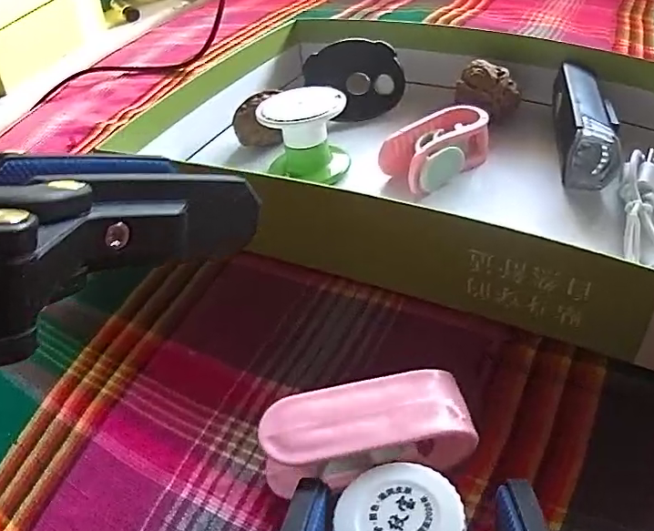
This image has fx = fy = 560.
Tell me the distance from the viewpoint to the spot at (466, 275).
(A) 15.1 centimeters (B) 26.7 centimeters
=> A
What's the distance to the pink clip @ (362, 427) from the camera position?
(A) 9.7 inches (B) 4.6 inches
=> B
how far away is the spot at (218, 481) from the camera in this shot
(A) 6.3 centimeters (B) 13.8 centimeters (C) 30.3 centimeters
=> B
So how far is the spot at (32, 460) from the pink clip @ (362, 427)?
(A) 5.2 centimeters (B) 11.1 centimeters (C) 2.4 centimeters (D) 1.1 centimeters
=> B
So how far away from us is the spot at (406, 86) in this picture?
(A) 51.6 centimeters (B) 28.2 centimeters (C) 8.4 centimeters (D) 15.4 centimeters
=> B
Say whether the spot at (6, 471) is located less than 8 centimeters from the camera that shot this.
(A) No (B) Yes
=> A
